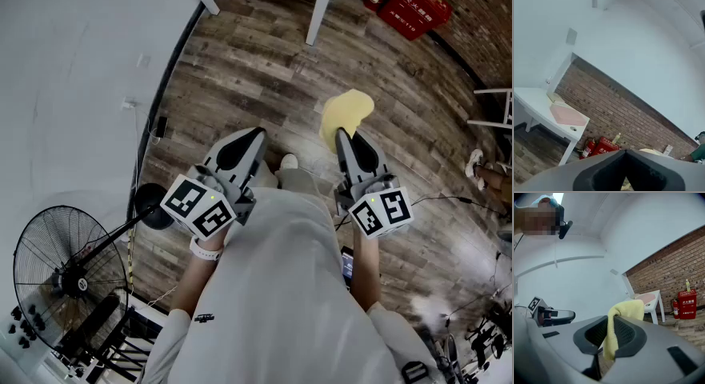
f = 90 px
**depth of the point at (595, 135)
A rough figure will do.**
approx. 1.5 metres

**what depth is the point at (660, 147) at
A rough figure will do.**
approx. 1.7 metres

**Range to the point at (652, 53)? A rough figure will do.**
approx. 1.4 metres

